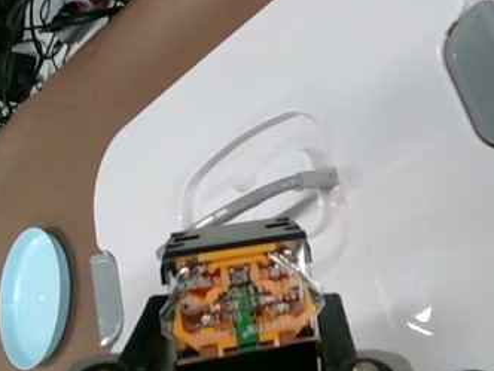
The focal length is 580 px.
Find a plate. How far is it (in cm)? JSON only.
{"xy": [36, 277], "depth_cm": 80.2}
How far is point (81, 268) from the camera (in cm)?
74.0
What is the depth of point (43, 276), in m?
0.789
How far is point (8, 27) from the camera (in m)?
1.032
